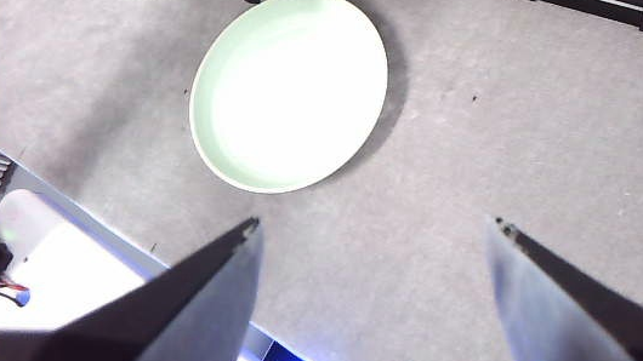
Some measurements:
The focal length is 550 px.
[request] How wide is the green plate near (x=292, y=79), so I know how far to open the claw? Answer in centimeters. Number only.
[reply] 20
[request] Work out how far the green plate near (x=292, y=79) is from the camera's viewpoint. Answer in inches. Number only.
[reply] 21
